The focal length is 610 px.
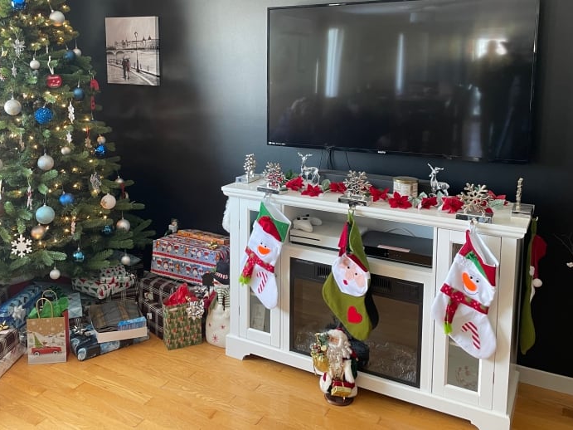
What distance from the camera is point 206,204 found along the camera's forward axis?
3745 millimetres

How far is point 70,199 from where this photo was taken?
3.22m

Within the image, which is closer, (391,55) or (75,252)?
(391,55)

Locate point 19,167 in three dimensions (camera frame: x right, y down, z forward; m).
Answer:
(-1.37, -0.24, 3.12)

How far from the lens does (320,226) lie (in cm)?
294

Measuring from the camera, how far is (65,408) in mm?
2681

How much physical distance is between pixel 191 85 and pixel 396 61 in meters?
1.39

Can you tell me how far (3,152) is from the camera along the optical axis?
3190mm

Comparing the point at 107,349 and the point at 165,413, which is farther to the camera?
the point at 107,349

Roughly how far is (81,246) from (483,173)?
218 cm

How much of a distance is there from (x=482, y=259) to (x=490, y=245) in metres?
0.09

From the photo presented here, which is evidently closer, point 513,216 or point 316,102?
point 513,216

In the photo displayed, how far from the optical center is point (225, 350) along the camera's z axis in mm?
3200

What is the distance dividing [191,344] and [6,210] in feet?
3.85

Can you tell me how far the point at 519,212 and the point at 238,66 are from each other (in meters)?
1.79

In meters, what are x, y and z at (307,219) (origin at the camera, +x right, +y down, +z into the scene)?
(0.10, 0.02, 2.90)

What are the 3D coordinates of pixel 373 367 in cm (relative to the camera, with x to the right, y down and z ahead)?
(40, 69, 276)

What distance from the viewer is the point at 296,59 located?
9.99 feet

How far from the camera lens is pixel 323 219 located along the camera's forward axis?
3027 mm

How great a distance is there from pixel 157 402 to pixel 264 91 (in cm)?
172

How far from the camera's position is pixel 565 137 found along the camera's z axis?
2.57 metres
